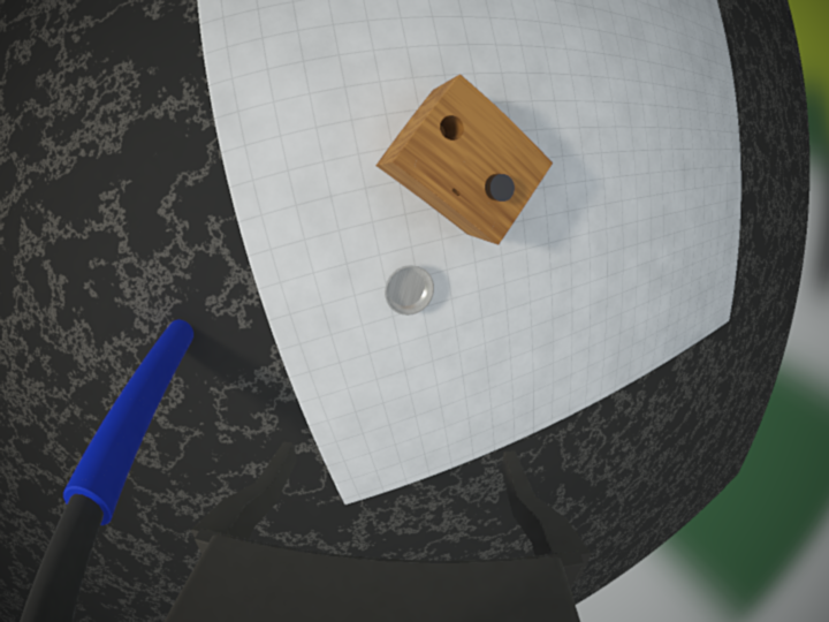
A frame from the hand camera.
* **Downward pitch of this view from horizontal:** 64 degrees
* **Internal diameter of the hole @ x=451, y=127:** 2.5 cm
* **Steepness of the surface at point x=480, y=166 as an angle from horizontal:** 0 degrees
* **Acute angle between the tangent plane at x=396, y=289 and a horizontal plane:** 0 degrees
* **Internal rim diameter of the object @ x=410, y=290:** 5.6 cm
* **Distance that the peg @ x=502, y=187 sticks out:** 1.2 cm
